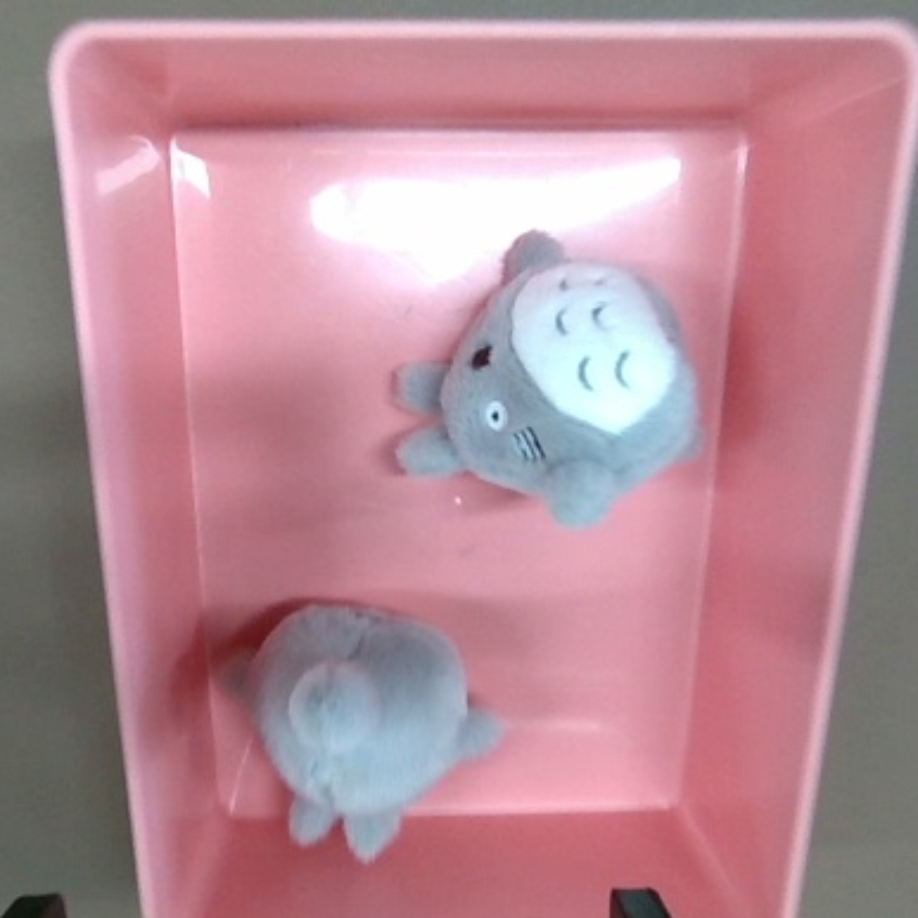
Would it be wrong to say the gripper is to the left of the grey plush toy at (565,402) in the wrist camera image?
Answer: no
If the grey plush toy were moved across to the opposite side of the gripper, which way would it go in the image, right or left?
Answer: left
